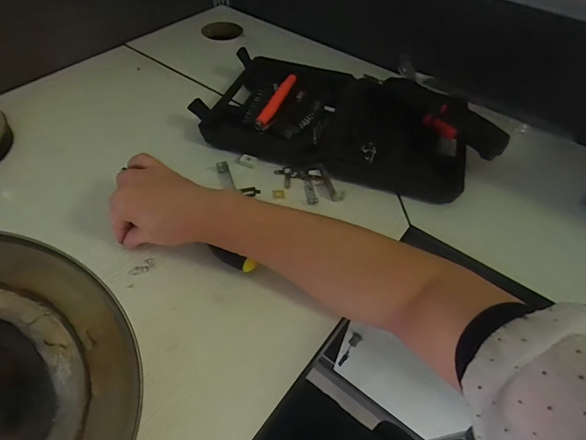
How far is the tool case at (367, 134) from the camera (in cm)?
50.4
